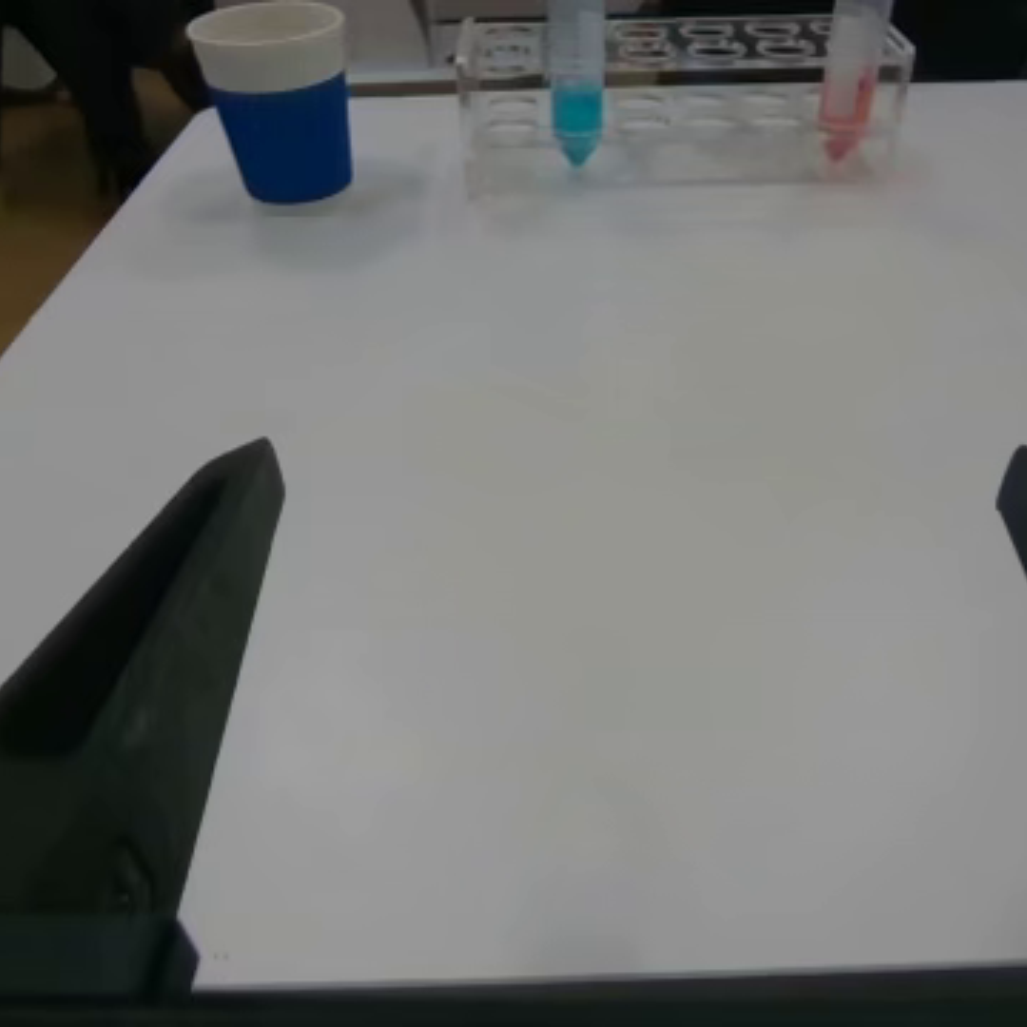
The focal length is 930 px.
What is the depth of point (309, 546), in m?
0.32
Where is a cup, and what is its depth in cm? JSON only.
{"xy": [272, 44], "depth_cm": 43.1}
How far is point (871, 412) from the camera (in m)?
0.36
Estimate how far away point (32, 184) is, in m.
2.32
